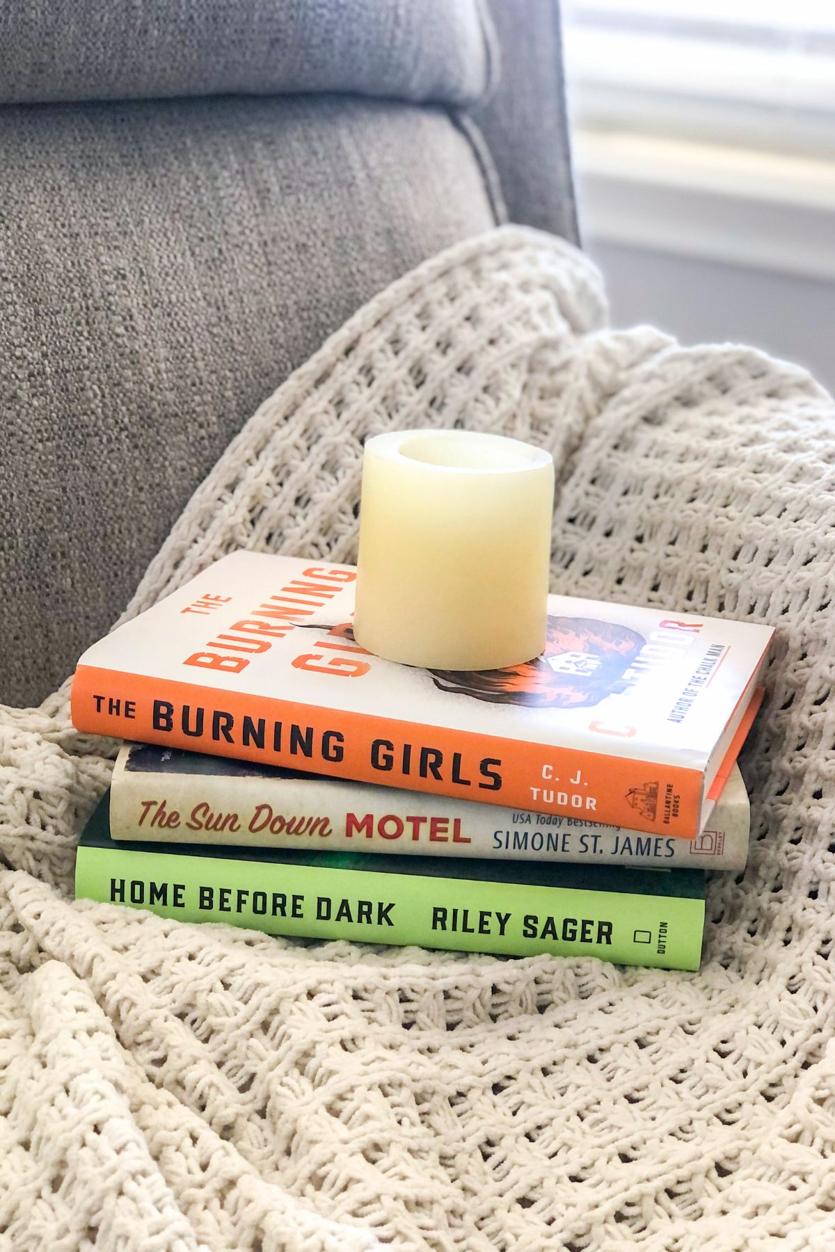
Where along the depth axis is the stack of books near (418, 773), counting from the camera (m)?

Depth: 0.686 meters.

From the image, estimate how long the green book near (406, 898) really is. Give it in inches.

9.3 inches or so.

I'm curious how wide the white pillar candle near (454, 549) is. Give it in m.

That'd be about 0.072 meters.

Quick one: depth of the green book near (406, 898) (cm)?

Estimated at 70.4 centimeters.

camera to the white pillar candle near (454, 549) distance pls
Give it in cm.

71.0 centimeters or so.

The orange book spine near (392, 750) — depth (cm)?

Approximately 68.6 centimeters.

